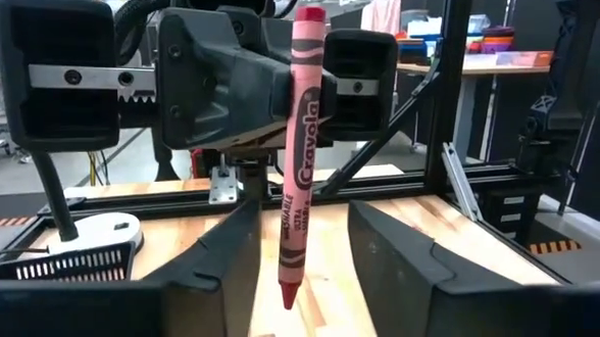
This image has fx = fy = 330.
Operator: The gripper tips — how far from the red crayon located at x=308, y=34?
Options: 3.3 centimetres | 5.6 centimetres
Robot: 5.6 centimetres
